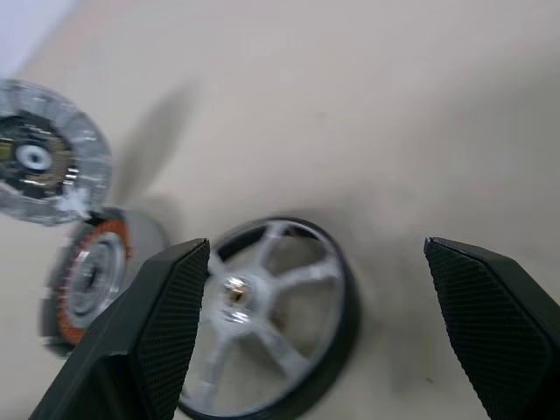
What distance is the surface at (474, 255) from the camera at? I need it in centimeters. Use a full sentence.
The camera sees the surface at (474, 255) at a depth of 7.8 cm.
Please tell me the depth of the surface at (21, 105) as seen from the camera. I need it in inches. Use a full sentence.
The surface at (21, 105) lies at roughly 7.8 in from the camera.
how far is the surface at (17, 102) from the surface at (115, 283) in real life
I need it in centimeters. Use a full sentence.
The distance from the surface at (115, 283) to the surface at (17, 102) is 12.0 cm.
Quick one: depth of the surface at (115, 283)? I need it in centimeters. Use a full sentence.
In this image, the depth of the surface at (115, 283) is roughly 19.3 cm.
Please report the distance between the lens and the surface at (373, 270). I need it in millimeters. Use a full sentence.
The camera is separated from the surface at (373, 270) by 127 mm.
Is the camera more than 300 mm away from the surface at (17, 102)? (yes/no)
No.
